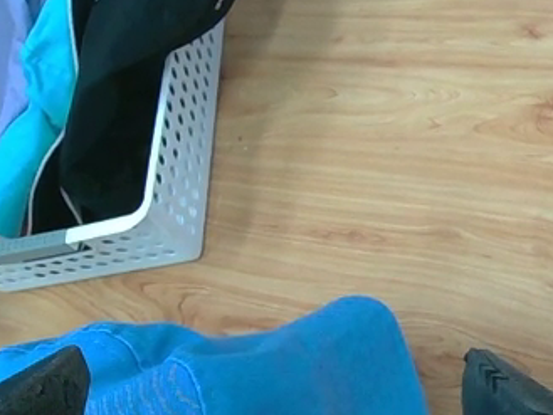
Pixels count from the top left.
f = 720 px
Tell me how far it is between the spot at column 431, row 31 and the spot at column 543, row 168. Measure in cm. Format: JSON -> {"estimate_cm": 15.0}
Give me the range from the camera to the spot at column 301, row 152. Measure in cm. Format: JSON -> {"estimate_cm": 54.2}
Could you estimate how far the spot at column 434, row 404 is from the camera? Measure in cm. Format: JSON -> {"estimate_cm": 40.9}
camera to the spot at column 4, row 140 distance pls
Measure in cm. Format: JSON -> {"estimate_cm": 50.2}
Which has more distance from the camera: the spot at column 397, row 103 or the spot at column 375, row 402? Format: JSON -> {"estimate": "spot at column 397, row 103"}
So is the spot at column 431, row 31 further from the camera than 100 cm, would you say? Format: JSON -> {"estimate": false}
